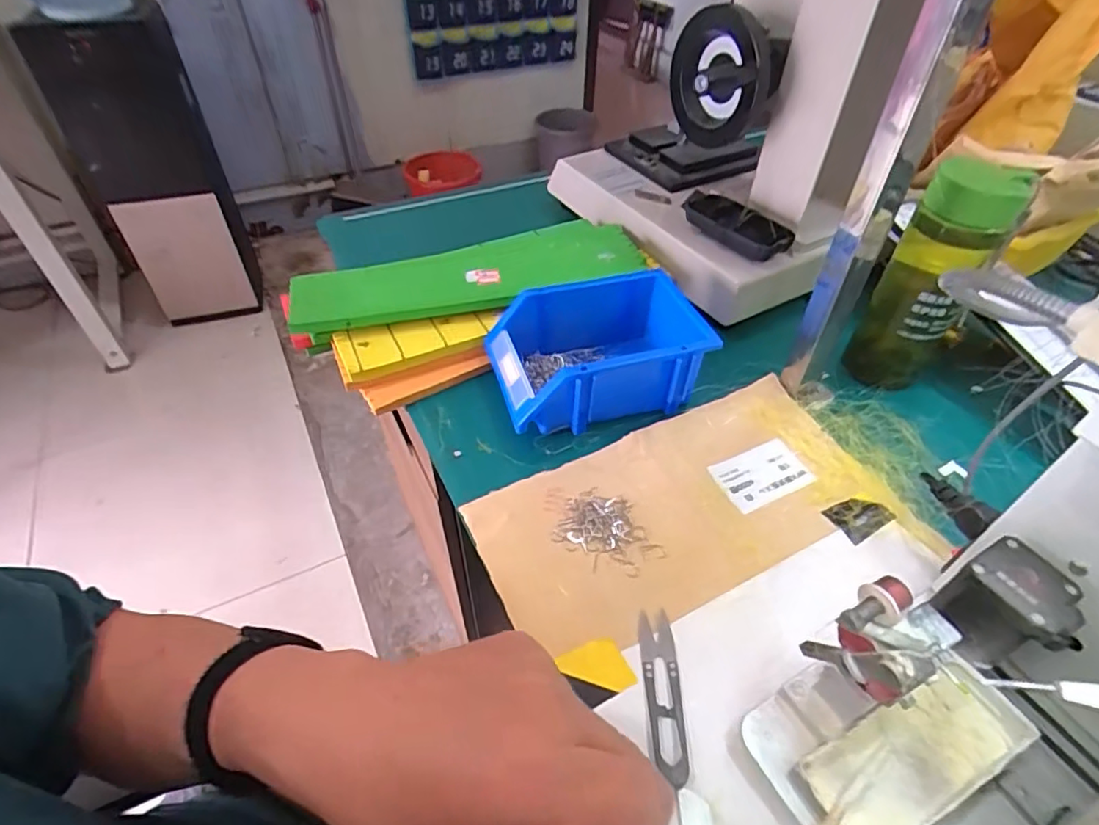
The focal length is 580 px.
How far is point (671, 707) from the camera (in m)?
0.354
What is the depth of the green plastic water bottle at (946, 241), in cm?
50.8
